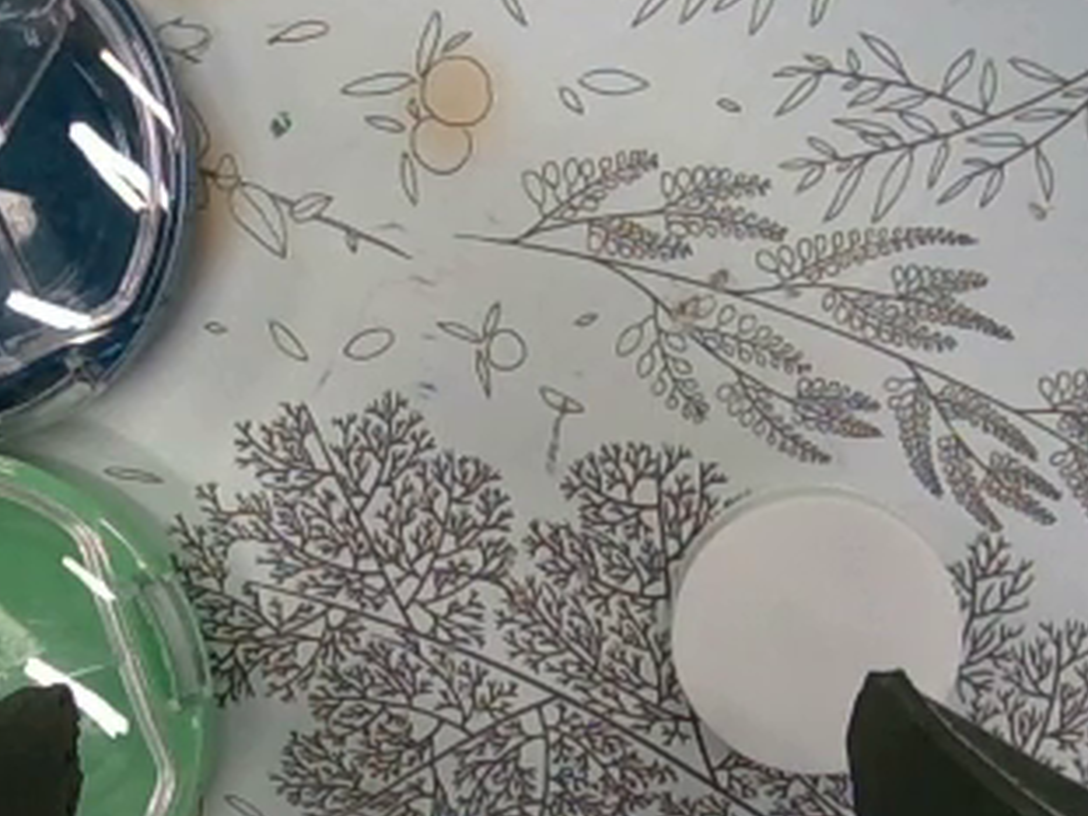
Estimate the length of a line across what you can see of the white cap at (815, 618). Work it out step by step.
Actual span ≈ 3.8 cm
Opposite edges: (693, 709), (922, 541)
Span in pixels = √((922 − 693)² + (709 − 541)²) = 284 px
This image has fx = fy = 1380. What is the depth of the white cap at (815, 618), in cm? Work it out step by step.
Depth = focal length × actual span / span in pixels = 1380 × 3.8 / 284 = 18.5 cm
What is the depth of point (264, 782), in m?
0.21
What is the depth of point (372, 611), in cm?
20.6
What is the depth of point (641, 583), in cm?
19.9
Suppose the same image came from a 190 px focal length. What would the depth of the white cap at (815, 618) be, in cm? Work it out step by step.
Depth = focal length × actual span / span in pixels = 190 × 3.8 / 284 = 2.5 cm
